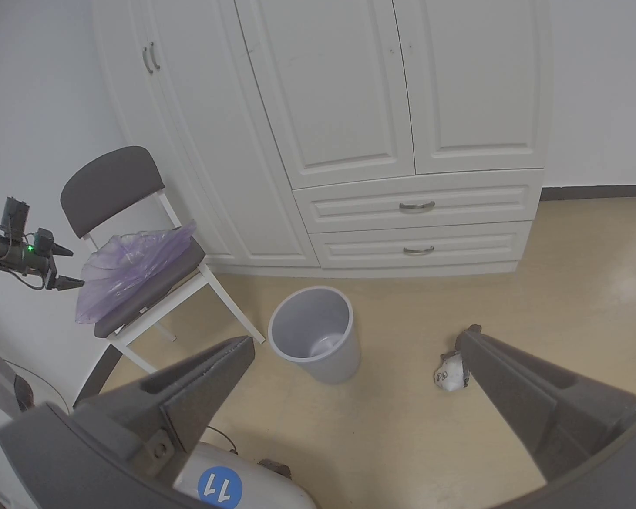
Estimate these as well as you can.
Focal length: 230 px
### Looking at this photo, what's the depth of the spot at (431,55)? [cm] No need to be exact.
Around 35 centimetres.

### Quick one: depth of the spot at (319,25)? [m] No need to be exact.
0.38 metres, roughly.

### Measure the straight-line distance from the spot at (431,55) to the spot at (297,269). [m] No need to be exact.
It's about 0.91 metres.

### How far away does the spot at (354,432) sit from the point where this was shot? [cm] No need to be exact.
Looks like 53 centimetres.

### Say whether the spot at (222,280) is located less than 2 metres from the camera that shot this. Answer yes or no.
yes

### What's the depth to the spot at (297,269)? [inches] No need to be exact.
40 inches, roughly.

